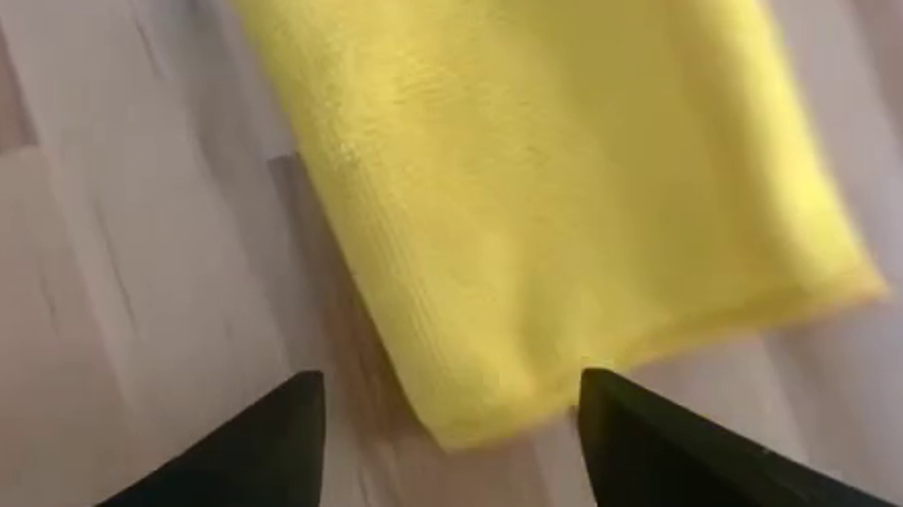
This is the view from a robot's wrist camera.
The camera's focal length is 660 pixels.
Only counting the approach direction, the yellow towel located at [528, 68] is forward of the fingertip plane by five centimetres.
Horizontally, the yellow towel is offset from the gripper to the right.
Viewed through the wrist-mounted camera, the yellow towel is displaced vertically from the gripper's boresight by five centimetres up.
